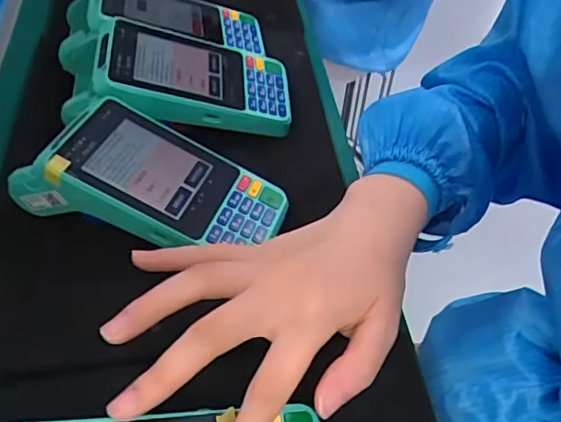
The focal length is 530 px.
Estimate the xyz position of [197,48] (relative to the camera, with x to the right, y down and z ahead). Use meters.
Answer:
(-0.067, -0.133, 0.445)

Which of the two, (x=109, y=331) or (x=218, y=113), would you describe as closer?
(x=109, y=331)

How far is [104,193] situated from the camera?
1.088 ft

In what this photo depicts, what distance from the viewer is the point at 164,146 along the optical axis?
14.41 inches

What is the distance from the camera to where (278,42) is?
1.774 ft

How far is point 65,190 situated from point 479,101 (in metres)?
0.28

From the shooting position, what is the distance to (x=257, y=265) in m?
0.26

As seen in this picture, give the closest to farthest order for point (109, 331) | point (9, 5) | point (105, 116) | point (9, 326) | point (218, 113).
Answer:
point (109, 331) < point (9, 326) < point (105, 116) < point (218, 113) < point (9, 5)

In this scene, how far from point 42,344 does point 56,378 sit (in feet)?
0.08

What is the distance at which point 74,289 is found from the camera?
1.141 ft

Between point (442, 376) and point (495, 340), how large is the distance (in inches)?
2.12

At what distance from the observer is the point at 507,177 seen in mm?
392

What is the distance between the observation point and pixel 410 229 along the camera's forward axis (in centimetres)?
29.2

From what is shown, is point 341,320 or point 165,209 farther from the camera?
point 165,209

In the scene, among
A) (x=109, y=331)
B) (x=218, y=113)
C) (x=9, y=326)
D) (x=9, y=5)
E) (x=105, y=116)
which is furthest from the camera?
(x=9, y=5)

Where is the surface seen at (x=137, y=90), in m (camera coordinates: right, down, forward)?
(-0.102, -0.087, 0.393)

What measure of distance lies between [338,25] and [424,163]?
0.68m

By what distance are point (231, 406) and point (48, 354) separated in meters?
0.13

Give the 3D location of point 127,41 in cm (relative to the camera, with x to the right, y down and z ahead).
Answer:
(-11.7, -13.0, 41.9)

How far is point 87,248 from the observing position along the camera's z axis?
1.185 ft

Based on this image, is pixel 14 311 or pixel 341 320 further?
pixel 14 311

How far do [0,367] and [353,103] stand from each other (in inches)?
36.46

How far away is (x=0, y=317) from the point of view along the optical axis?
1.100ft
